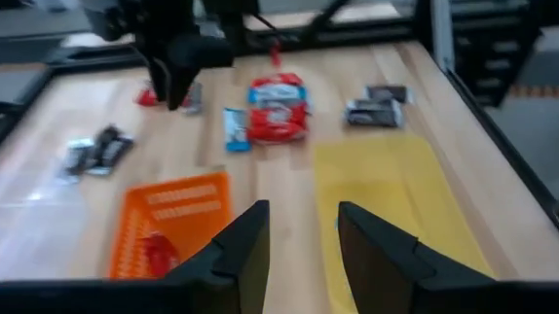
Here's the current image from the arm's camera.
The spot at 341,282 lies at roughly 0.305m from the camera.
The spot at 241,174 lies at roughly 0.417m from the camera.
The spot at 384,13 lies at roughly 0.695m from the camera.
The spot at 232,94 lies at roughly 0.541m from the camera.
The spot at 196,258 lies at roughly 0.066m from the camera.
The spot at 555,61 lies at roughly 2.029m from the camera.
